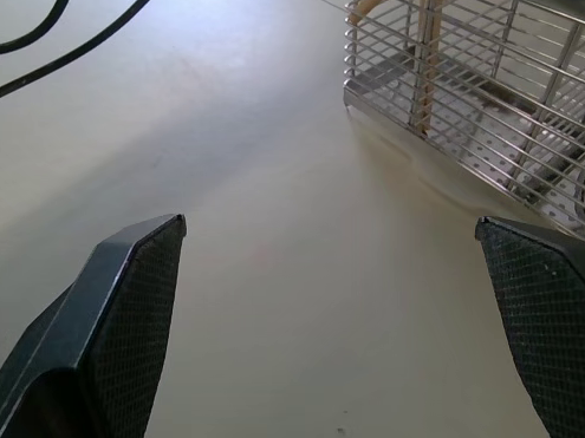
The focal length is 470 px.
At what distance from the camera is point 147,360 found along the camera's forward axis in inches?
2.90

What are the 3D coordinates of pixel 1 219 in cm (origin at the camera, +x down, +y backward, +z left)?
(0.0, -30.9, 20.2)

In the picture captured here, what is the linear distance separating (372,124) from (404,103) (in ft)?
0.090

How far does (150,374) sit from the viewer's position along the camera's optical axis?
7.6 cm

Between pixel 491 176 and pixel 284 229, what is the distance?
133 millimetres

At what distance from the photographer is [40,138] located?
14.09 inches

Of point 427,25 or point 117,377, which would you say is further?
point 427,25

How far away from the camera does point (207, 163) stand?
1.085 ft

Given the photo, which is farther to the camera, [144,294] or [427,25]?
[427,25]

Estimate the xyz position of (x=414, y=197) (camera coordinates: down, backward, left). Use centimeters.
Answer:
(-1.4, -30.0, -7.7)

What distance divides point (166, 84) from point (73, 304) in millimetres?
365

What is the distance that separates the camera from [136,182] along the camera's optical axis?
1.056 feet

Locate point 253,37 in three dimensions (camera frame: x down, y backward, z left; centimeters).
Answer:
(-17.4, -43.5, 3.7)

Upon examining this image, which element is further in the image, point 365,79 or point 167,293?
point 365,79

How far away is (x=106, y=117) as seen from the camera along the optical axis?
1.217 ft

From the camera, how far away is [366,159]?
0.325 m

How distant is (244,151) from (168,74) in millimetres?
127

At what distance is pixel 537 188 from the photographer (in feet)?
0.913

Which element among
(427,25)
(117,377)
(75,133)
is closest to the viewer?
(117,377)

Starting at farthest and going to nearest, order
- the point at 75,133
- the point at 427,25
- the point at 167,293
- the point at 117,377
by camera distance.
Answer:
the point at 75,133 > the point at 427,25 > the point at 167,293 > the point at 117,377

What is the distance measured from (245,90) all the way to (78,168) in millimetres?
147

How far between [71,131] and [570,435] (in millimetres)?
377

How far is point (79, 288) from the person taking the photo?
0.065m
